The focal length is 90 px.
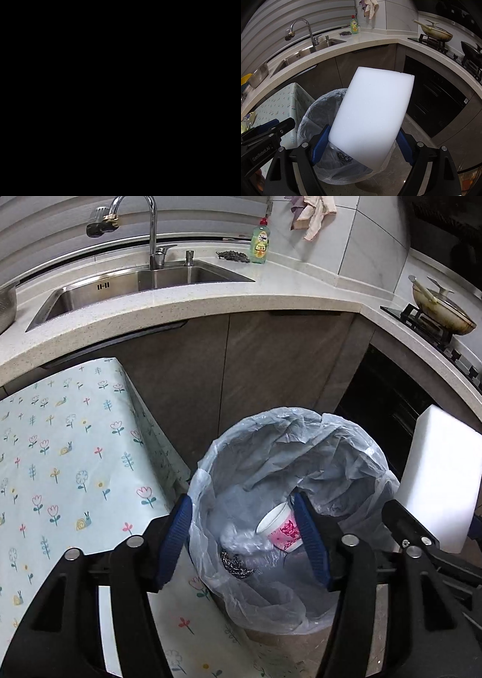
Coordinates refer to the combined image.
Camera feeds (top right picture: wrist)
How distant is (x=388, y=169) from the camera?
2.184 feet

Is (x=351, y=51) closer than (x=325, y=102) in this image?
No

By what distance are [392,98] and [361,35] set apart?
0.83m

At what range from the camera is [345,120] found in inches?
3.79

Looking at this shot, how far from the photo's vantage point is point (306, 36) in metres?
0.68

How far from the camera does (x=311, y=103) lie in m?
0.47

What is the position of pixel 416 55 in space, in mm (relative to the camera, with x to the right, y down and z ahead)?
(388, -332, 531)

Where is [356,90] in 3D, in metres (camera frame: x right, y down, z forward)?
(-0.007, -0.011, 0.102)

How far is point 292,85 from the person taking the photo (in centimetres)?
36.5

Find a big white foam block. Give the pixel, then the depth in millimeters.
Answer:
[372, 119], 89 millimeters

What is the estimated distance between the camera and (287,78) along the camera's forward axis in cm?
36.3

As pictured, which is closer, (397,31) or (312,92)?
(312,92)

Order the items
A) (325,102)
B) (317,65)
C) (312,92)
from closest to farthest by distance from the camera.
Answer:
(325,102) < (317,65) < (312,92)

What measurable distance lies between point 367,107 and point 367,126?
0.02 m

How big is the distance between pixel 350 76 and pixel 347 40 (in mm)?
257

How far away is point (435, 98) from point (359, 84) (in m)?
0.72

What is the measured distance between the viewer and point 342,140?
91 mm

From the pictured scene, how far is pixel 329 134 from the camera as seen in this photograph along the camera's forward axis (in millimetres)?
99
